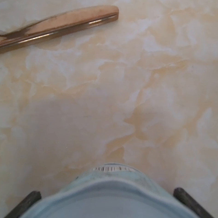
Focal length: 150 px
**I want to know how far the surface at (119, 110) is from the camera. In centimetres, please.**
approximately 11cm

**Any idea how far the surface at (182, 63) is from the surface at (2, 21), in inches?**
approximately 6in

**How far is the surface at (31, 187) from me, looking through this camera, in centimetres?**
approximately 10cm

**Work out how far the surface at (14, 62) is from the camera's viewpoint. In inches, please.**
approximately 5in

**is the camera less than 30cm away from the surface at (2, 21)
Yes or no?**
yes

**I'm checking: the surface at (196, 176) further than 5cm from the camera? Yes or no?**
yes

